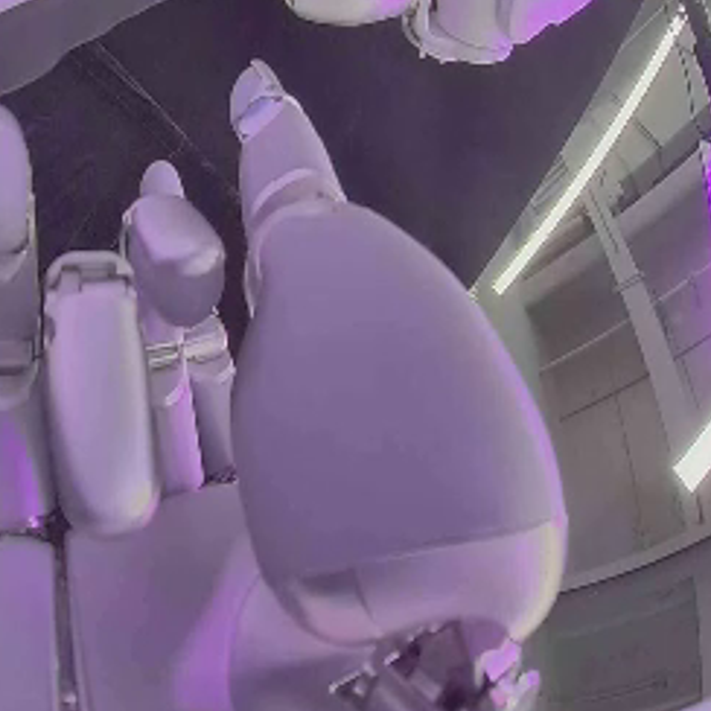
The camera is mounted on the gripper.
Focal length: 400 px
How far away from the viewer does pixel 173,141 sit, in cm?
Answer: The camera sees pixel 173,141 at a depth of 71.3 cm.
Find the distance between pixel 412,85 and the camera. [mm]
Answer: From the viewpoint of this photo, pixel 412,85 is 984 mm away.
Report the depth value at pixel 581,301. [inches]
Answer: Along the camera's viewing axis, pixel 581,301 is 109.0 in out.
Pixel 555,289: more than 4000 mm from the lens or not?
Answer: no
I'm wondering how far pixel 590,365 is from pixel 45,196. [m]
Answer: Measured in 3D, the distance from pixel 45,196 to pixel 590,365 is 3.197 m.
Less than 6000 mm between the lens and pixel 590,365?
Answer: yes
